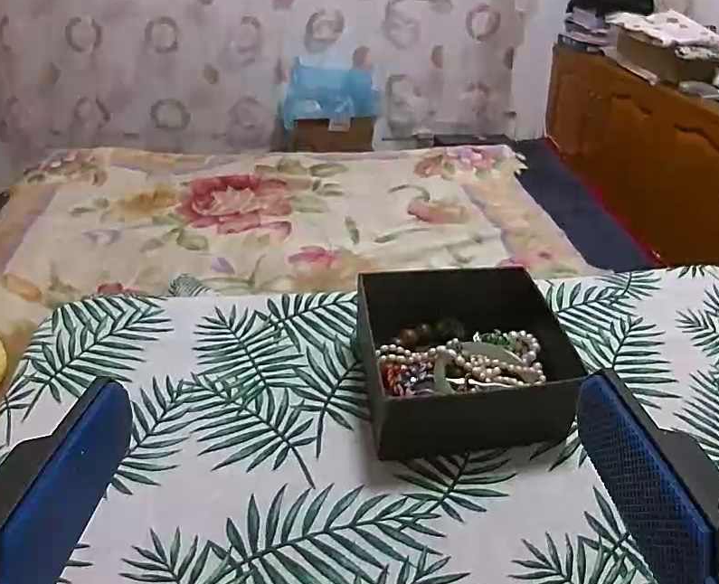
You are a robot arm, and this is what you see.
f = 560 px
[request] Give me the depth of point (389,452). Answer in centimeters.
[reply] 32.5
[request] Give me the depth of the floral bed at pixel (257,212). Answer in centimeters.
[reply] 120.6
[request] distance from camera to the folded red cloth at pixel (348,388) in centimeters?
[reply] not in this picture
